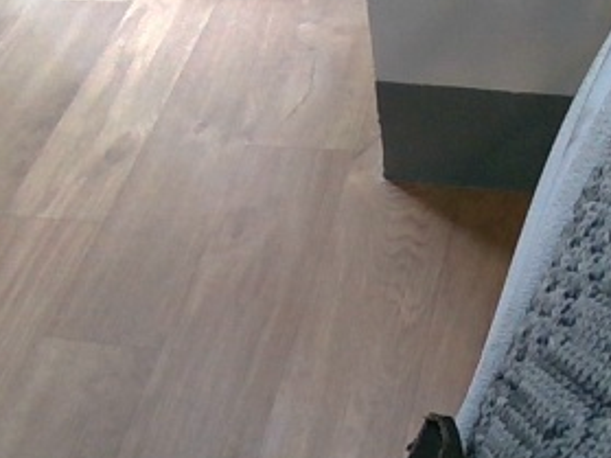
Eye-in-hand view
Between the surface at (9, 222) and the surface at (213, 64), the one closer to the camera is the surface at (9, 222).
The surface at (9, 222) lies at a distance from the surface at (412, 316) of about 44 centimetres.
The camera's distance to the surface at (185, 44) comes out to 110 centimetres.
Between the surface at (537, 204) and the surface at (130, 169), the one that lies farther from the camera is the surface at (130, 169).
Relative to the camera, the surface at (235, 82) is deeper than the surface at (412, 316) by 29 centimetres.
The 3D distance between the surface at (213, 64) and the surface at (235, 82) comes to 5 centimetres.
